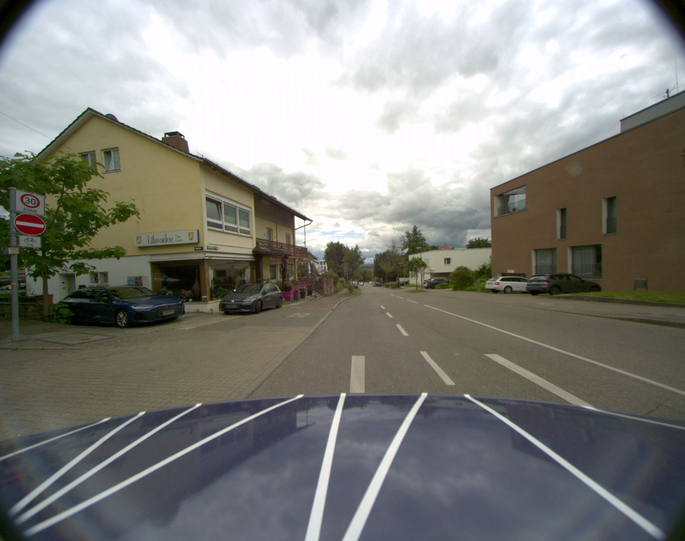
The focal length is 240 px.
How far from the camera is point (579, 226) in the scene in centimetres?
1866

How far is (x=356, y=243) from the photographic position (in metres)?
31.4

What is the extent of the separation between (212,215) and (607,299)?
2215cm

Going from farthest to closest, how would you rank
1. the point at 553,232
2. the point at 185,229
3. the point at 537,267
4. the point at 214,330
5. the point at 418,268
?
1. the point at 418,268
2. the point at 537,267
3. the point at 553,232
4. the point at 185,229
5. the point at 214,330

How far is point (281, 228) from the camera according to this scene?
22.7 metres

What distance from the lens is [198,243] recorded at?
36.4 feet

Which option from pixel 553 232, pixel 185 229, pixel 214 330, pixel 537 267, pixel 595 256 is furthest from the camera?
pixel 537 267

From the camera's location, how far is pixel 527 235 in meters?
23.0

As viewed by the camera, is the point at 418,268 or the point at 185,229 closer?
the point at 185,229

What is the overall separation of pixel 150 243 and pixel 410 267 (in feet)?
86.7

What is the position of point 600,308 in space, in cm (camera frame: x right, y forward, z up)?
(1140, 1069, -155)

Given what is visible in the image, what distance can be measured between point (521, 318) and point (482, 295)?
11981 mm

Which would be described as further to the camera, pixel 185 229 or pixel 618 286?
pixel 618 286

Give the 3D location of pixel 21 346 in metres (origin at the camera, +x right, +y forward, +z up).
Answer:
(-8.29, 6.18, -1.88)

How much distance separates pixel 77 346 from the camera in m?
6.27

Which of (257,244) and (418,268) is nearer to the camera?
(257,244)

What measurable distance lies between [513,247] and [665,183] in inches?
433

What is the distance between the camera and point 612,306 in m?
10.8

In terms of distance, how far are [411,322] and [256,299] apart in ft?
23.3

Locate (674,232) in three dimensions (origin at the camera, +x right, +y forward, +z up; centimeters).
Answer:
(1903, 1386, 232)

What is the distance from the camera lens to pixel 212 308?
1161 cm

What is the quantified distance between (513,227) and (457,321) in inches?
851

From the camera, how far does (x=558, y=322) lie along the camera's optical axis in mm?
8235
